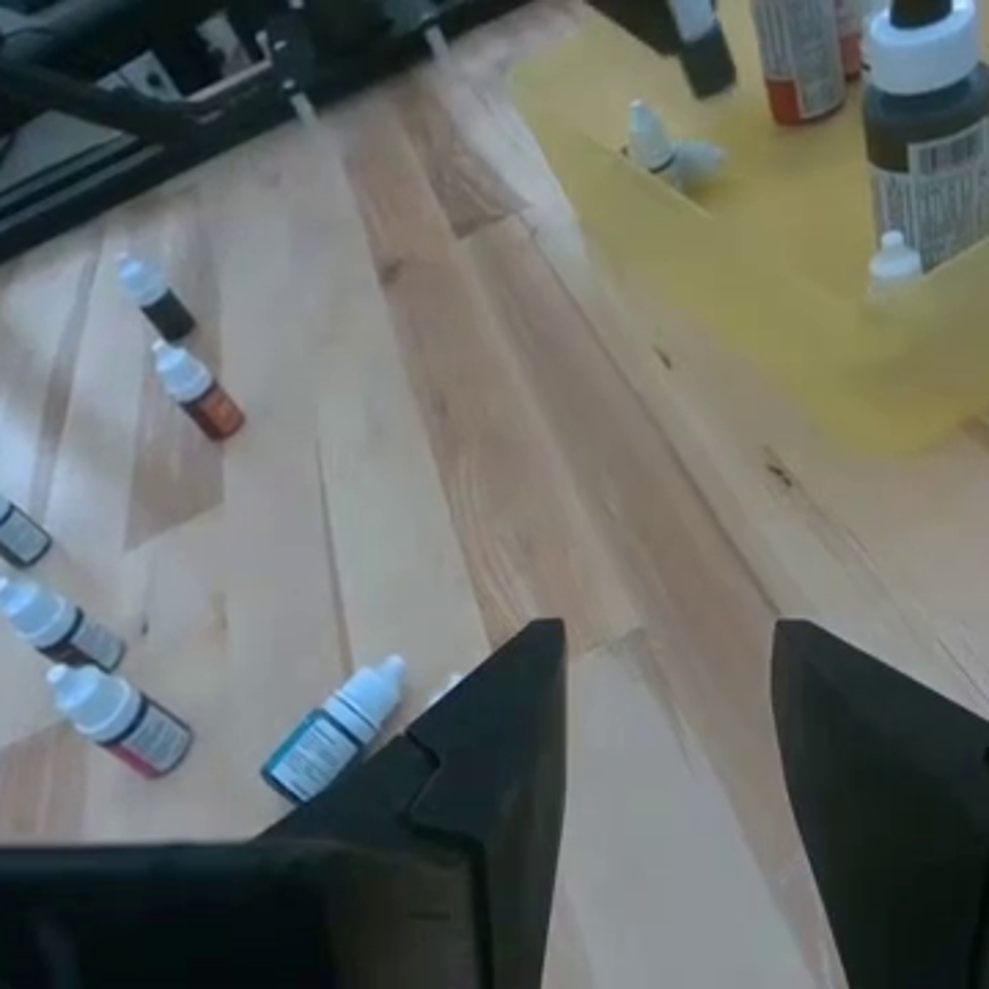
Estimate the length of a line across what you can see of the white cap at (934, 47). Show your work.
True size ~ 3.1 cm
Edges: (863, 56), (980, 42)
Size in the image = sqrt((980 - 863)**2 + (56 - 42)**2) = 118 px
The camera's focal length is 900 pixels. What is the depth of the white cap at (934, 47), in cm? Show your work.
Depth = focal length * true size / size in the image = 900 * 3.1 / 118 = 23.6 cm
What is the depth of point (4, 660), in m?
0.34
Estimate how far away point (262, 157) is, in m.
0.62
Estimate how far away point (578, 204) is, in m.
0.40
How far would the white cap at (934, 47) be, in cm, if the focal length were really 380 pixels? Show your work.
Depth = focal length * true size / size in the image = 380 * 3.1 / 118 = 10.0 cm
